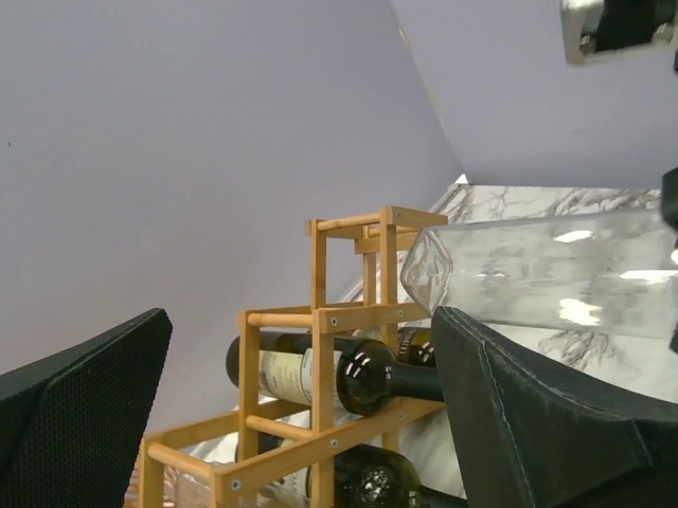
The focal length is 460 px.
### How far from the camera would you say the spot at x=221, y=389 is (mm)? Roughly is fine. Leave out the unit.
729

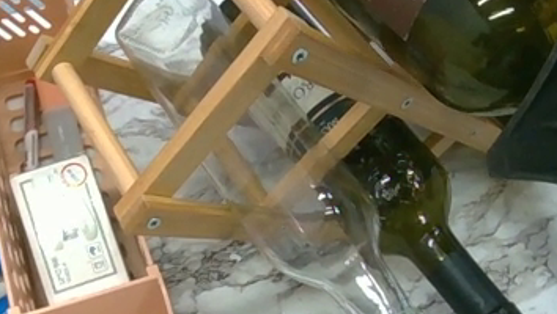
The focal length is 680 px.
### How far from the camera would you say the spot at x=339, y=198 is (mm)? Roughly is fine. Leave out the unit.
326

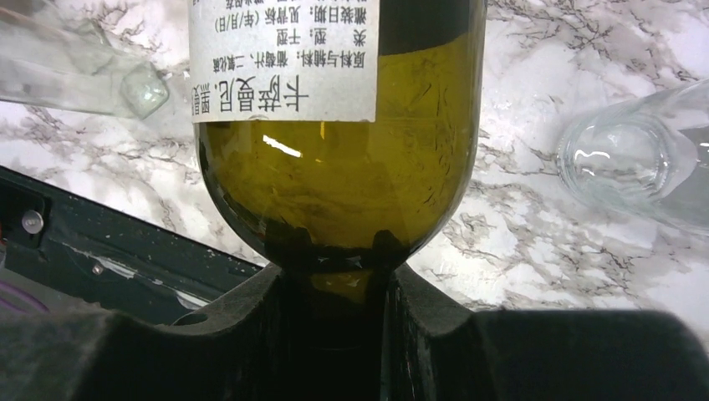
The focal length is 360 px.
### How far from the camera would you say the spot at x=207, y=82 is (mm)? Roughly is fine. Leave out the unit.
87

